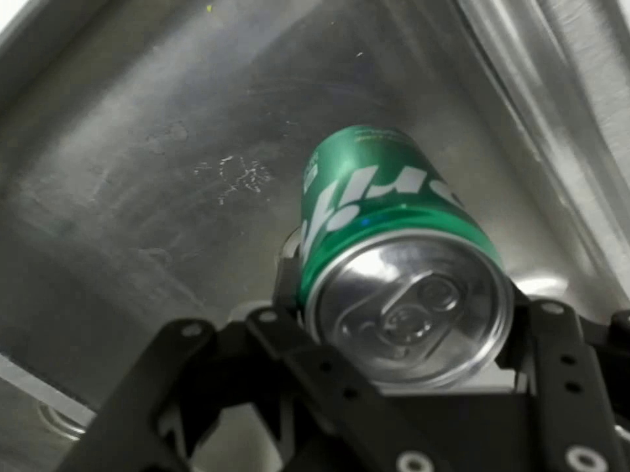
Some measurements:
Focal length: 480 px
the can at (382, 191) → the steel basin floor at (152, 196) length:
300 mm
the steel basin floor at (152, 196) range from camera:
400 mm
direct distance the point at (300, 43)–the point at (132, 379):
287 mm
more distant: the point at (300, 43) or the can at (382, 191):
The point at (300, 43)
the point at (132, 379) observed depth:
96 mm
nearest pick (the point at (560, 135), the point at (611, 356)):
The point at (611, 356)
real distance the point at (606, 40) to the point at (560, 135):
45 mm
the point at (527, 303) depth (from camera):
133 mm
